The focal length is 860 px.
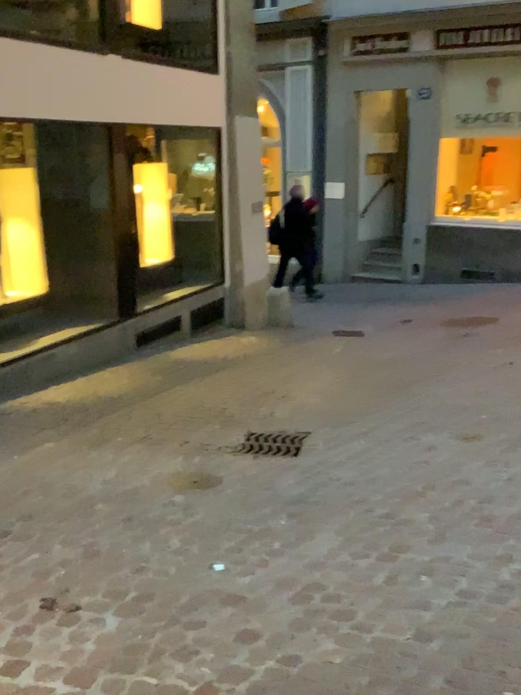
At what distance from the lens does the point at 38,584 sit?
10.5 feet

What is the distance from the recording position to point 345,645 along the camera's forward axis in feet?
8.76

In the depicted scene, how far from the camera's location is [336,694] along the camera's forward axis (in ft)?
7.87

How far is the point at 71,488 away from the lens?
13.9 feet

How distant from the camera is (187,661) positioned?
8.64ft

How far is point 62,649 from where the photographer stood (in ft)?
8.93

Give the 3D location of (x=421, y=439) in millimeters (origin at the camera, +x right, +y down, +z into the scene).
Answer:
(935, 535, 4938)

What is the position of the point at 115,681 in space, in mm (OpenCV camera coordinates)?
(-434, 999, 2529)

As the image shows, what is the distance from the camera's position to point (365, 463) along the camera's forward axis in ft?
15.0

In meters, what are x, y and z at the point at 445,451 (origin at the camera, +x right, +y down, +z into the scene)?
(1.02, 0.57, 4.68)

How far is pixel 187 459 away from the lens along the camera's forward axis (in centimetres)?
471

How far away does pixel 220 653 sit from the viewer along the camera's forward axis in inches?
105
